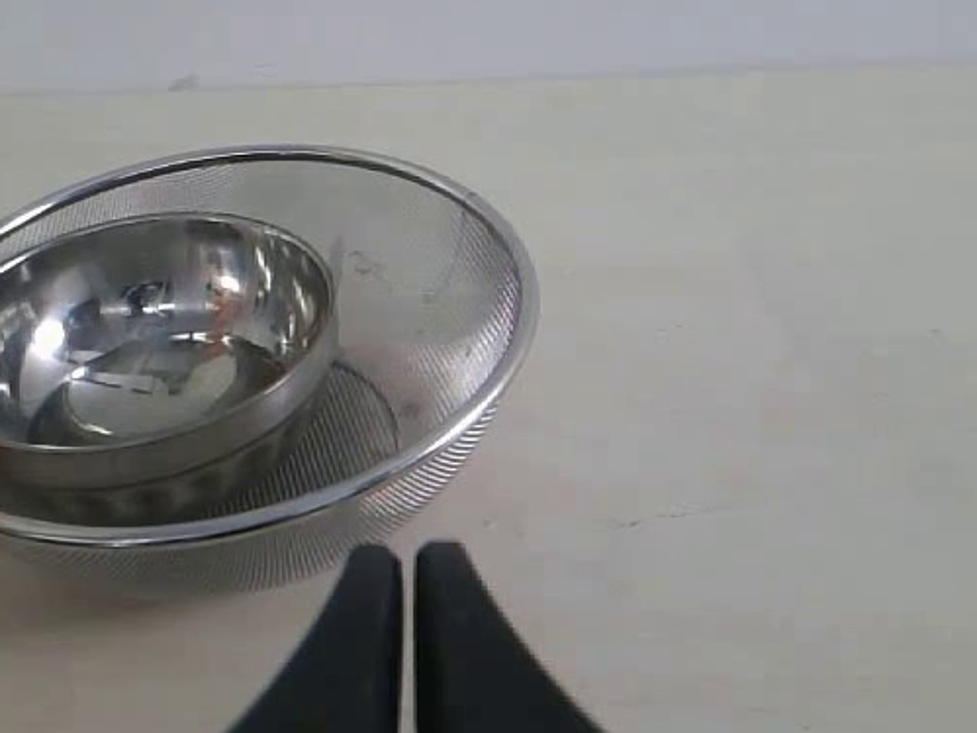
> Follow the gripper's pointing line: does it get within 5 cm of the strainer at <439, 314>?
yes
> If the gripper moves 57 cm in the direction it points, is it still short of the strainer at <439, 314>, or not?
no
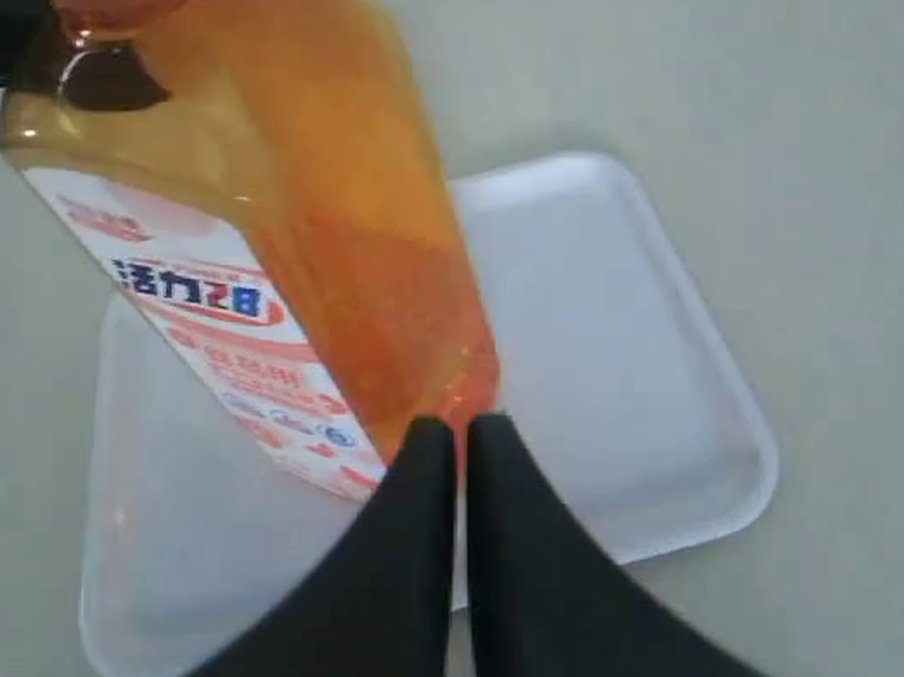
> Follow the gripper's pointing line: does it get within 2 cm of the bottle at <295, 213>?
no
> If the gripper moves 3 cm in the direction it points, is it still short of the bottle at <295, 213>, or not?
yes
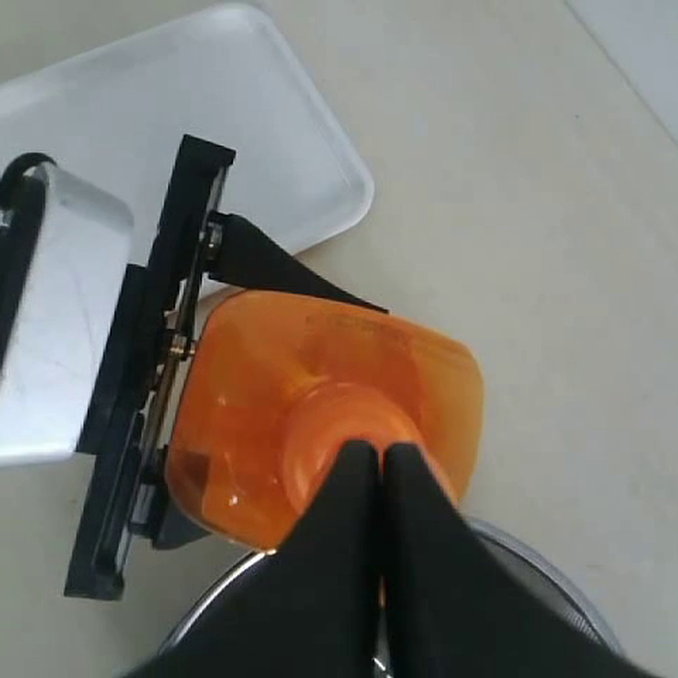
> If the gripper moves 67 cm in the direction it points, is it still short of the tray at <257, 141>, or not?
no
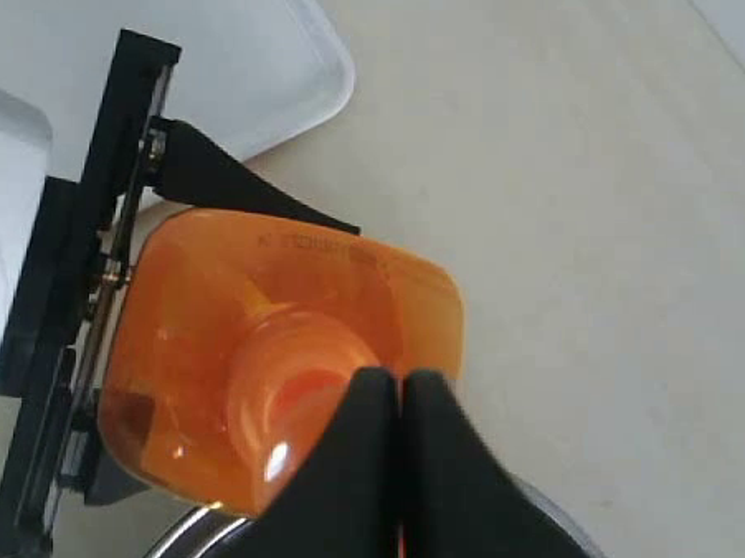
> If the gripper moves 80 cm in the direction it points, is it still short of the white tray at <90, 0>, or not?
no
